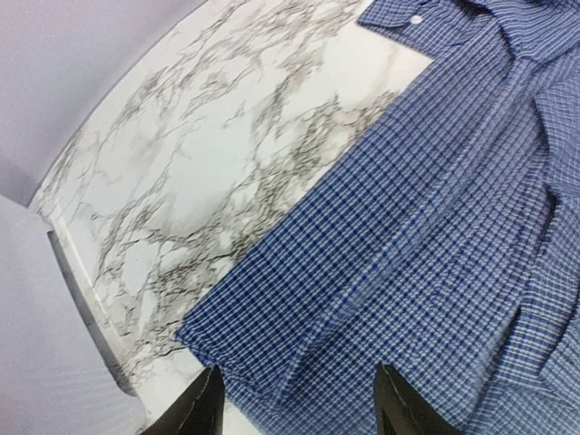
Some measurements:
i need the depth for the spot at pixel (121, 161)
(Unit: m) Around 0.304 meters
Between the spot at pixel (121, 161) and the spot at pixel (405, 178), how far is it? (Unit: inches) Around 11.6 inches
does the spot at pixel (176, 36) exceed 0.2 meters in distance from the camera Yes
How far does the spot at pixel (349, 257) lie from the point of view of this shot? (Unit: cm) Around 21.4 centimeters
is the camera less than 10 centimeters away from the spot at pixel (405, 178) No
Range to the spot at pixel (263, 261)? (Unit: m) Around 0.226 meters
